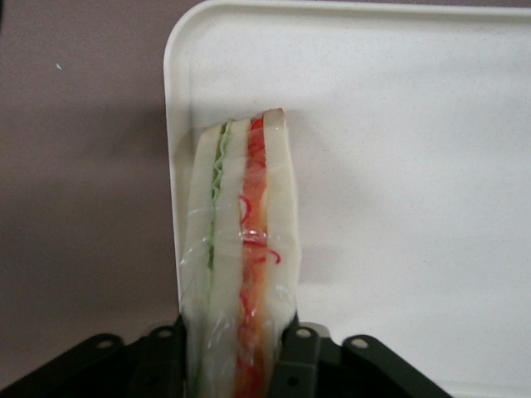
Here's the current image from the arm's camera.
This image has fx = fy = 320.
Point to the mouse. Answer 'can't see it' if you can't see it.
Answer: can't see it
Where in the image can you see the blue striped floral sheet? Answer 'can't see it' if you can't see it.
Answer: can't see it
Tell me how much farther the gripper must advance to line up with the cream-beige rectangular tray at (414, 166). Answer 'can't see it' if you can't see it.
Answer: About 4.1cm.
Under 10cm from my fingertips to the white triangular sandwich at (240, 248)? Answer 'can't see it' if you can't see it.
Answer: Yes.
